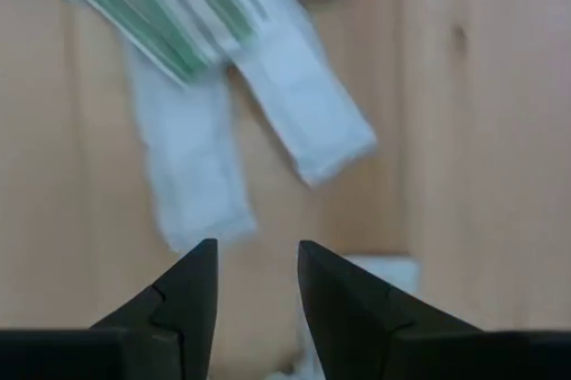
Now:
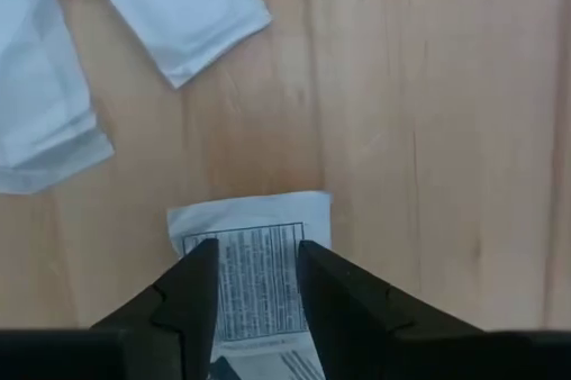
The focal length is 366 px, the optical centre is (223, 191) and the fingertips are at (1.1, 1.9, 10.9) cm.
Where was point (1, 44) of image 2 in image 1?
[190, 146]
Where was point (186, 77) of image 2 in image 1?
[316, 178]
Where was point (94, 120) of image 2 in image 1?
[246, 205]
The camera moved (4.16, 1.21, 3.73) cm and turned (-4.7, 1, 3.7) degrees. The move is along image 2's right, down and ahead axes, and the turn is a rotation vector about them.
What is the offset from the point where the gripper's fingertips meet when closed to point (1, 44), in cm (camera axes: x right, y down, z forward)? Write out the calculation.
Match in image 1: (190, 146)
Lens distortion: small
Without the rotation = (190, 146) rotated by (4.7, -1, -3.7) degrees = (179, 118)
Disparity in x = 179 - 1 = 178 px
Pixels from centre = 179 - 223 = -44 px
Depth = (focal length * move right - pixels from centre * move ahead) / disparity = (366 * 4.16 - (-44) * 3.73) / 178 = (1522.56 - (-164.12)) / 178 = 1686.68 / 178 = 9.5 cm
Right of the camera = (x - centre x) * depth / focal length = (1 - 223) * 9.5 / 366 = -5.8 cm
Down from the camera = (y - centre y) * depth / focal length = (44 - 191) * 9.5 / 366 = -3.8 cm
From the fingertips = (right, down, depth) - fingertips = (-5.8, -3.8, 9.5) - (1.1, 1.9, 10.9) = (-6.9, -5.7, -1.4) cm
Would the fingertips close on that exact spot? no
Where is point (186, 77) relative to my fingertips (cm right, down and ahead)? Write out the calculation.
Match in image 1: (316, 178)
Lens distortion: small
Without the rotation = (316, 178) rotated by (4.7, -1, -3.7) degrees = (308, 142)
Disparity in x = 308 - 186 = 122 px
Pixels from centre = 308 - 223 = 85 px
Depth = (focal length * move right - pixels from centre * move ahead) / disparity = (366 * 4.16 - 85 * 3.73) / 122 = (1522.56 - 317.05) / 122 = 1205.51 / 122 = 9.9 cm
Right of the camera = (x - centre x) * depth / focal length = (186 - 223) * 9.9 / 366 = -1.0 cm
Down from the camera = (y - centre y) * depth / focal length = (77 - 191) * 9.9 / 366 = -3.1 cm
From the fingertips = (right, down, depth) - fingertips = (-1.0, -3.1, 9.9) - (1.1, 1.9, 10.9) = (-2.1, -5.0, -1.0) cm
Would the fingertips close on that exact spot? no
